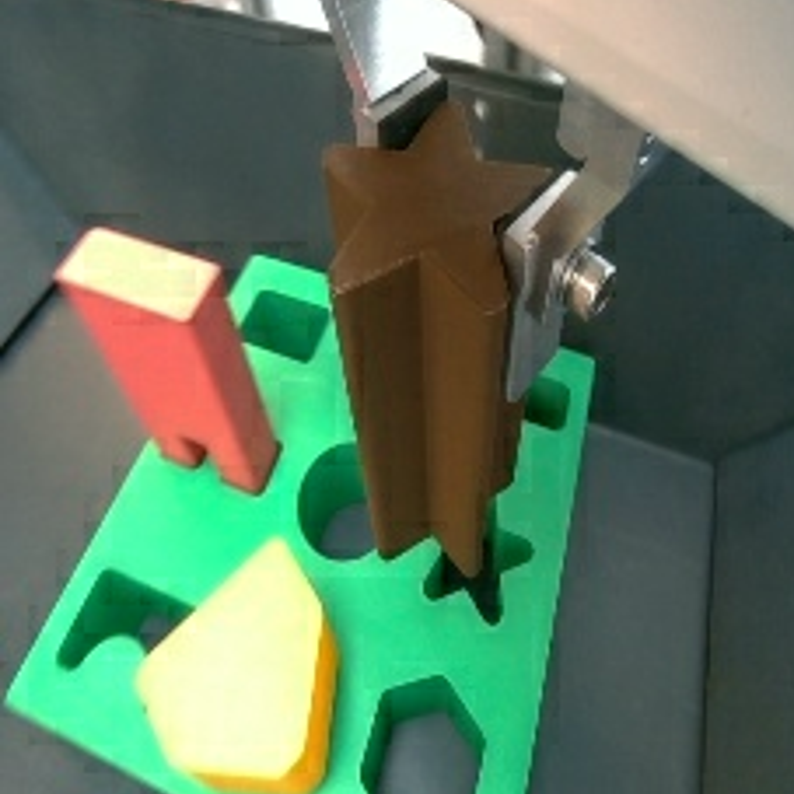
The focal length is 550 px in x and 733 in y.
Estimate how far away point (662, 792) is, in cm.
26.9
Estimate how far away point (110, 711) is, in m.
0.241
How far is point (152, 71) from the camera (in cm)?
35.4
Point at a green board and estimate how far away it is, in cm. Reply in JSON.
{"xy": [407, 645], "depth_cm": 25.2}
